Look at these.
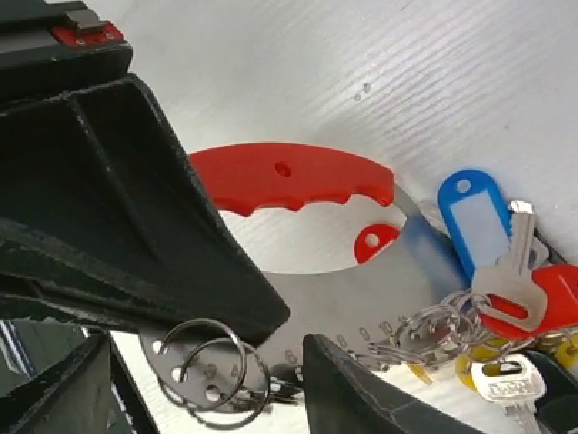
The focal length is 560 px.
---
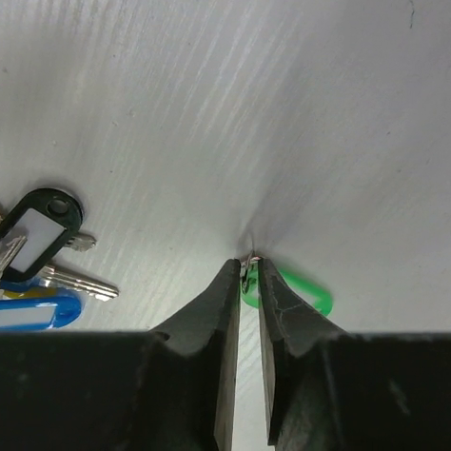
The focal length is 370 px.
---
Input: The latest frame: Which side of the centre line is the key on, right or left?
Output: Left
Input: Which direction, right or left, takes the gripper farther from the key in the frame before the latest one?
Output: Left
